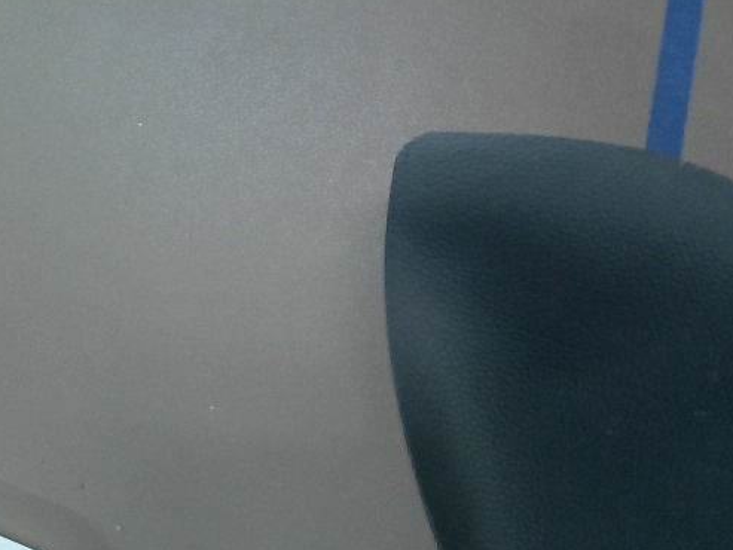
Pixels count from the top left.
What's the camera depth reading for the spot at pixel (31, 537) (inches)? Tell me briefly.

Roughly 10.3 inches.

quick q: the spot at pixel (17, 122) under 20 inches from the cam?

yes

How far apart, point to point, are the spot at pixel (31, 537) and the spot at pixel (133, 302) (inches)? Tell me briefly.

Just about 3.8 inches.

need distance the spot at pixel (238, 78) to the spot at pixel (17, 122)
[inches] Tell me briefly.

Close to 3.9 inches.

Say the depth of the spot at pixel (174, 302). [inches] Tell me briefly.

The depth is 9.7 inches.

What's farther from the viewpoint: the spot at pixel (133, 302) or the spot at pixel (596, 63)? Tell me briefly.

The spot at pixel (133, 302) is the farther one.

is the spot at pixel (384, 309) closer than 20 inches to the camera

yes

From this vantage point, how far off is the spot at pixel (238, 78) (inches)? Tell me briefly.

About 9.6 inches.

